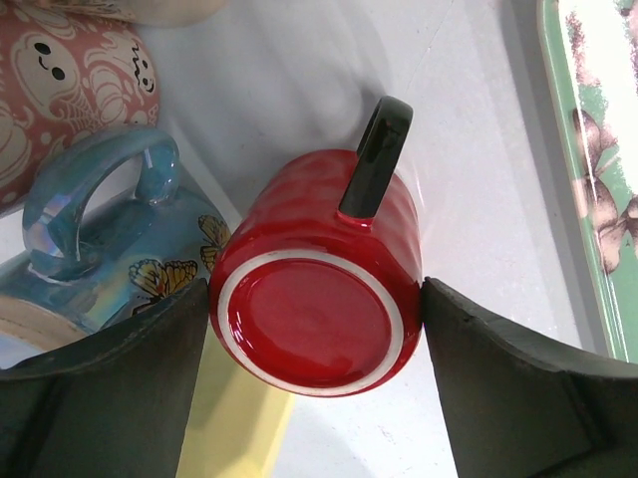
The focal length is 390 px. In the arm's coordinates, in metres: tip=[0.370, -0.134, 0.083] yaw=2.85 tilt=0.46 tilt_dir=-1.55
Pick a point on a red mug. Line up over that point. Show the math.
Red mug: at (315, 281)
Going straight down, the gripper lands at: (317, 288)
Error right in the picture ≈ 0.002 m
Error up in the picture ≈ 0.011 m
Picture right, in the arm's axes = (cos(yaw), sin(yaw)) = (cos(2.85), sin(2.85)) = (-0.958, 0.287)
Picture up, in the arm's axes = (-sin(yaw), cos(yaw)) = (-0.287, -0.958)
Move = error right * picture right + error up * picture up = 0.002 * (-0.958, 0.287) + 0.011 * (-0.287, -0.958) = (-0.005, -0.010) m
Goal = tip + move = (0.370, -0.134) + (-0.005, -0.010) = (0.365, -0.144) m
Distance to move = sqrt((-0.005)^2 + (-0.010)^2) = 0.011 m
Lined up before moving (within 0.02 m)? 0.011 < 0.02, so yes
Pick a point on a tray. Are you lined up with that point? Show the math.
Tray: at (588, 37)
Going straight down, the gripper lands at: (317, 288)
Error right in the picture ≈ 0.101 m
Error up in the picture ≈ 0.087 m
Picture right, in the arm's axes = (cos(yaw), sin(yaw)) = (cos(2.85), sin(2.85)) = (-0.958, 0.287)
Picture up, in the arm's axes = (-sin(yaw), cos(yaw)) = (-0.287, -0.958)
Move = error right * picture right + error up * picture up = 0.101 * (-0.958, 0.287) + 0.087 * (-0.287, -0.958) = (-0.122, -0.054) m
Goal = tip + move = (0.370, -0.134) + (-0.122, -0.054) = (0.248, -0.188) m
Distance to move = sqrt((-0.122)^2 + (-0.054)^2) = 0.133 m
Lined up (within 0.02 m)? 0.133 >= 0.02, so no
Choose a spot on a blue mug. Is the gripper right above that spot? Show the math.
Blue mug: at (85, 274)
Going straight down, the gripper lands at: (317, 288)
Error right in the picture ≈ -0.083 m
Error up in the picture ≈ 0.011 m
Picture right, in the arm's axes = (cos(yaw), sin(yaw)) = (cos(2.85), sin(2.85)) = (-0.958, 0.287)
Picture up, in the arm's axes = (-sin(yaw), cos(yaw)) = (-0.287, -0.958)
Move = error right * picture right + error up * picture up = -0.083 * (-0.958, 0.287) + 0.011 * (-0.287, -0.958) = (0.076, -0.034) m
Goal = tip + move = (0.370, -0.134) + (0.076, -0.034) = (0.446, -0.168) m
Distance to move = sqrt(0.076^2 + (-0.034)^2) = 0.083 m
Lined up (within 0.02 m)? 0.083 >= 0.02, so no
